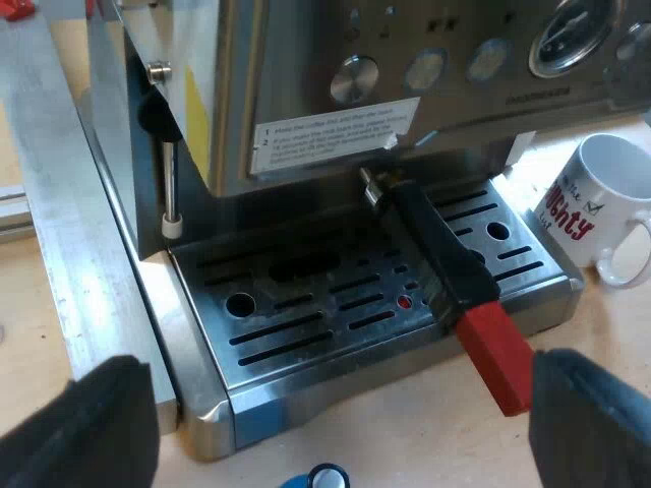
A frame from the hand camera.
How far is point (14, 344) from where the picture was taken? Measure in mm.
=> 420 mm
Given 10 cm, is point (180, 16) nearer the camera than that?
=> no
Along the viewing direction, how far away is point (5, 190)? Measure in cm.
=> 45.7 cm
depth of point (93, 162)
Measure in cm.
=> 46.7 cm
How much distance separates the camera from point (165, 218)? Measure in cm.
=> 39.1 cm
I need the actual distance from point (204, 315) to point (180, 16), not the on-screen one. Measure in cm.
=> 21.9 cm
